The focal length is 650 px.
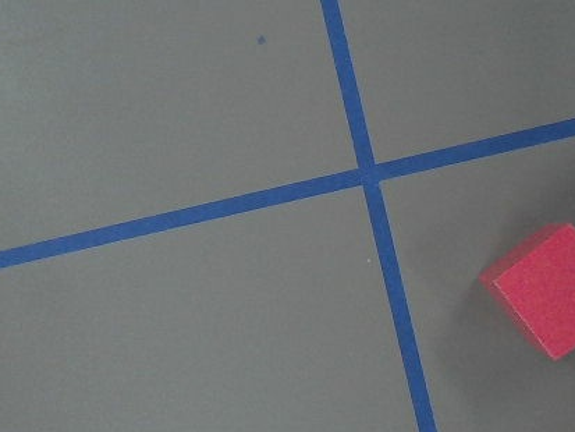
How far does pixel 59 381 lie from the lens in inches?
15.73

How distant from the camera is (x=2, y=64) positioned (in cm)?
40.8

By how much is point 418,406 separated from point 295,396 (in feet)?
0.237

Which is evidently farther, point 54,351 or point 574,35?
point 54,351

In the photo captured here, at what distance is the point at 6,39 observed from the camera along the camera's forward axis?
40.9 centimetres

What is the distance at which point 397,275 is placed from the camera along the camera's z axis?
1.232 ft

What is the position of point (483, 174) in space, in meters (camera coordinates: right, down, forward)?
(0.115, -0.024, 0.371)

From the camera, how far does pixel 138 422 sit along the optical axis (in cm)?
39.3

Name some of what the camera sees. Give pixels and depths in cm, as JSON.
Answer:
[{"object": "tape crossing", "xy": [368, 177], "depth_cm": 37.9}]

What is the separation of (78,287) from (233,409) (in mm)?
118

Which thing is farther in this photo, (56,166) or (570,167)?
(56,166)

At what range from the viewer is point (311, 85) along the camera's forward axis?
15.15 inches

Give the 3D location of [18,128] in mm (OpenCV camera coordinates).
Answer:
(-163, -53, 406)

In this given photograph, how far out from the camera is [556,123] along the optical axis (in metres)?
0.367

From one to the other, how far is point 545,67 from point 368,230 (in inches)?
5.52

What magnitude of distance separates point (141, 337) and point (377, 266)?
148mm

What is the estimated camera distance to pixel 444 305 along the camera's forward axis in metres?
0.372
